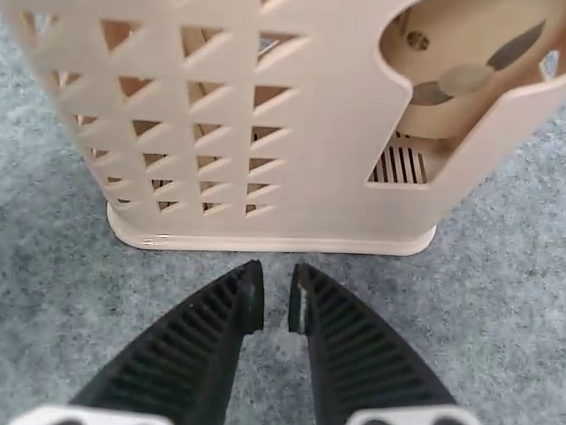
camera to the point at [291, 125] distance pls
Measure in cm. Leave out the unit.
11.6
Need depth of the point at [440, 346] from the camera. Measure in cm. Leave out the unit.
18.0
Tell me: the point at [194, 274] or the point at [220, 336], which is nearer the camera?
point at [220, 336]
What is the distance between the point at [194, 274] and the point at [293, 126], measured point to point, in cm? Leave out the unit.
9.2
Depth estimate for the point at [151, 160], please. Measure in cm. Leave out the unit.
14.1
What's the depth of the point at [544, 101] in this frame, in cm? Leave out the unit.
10.6
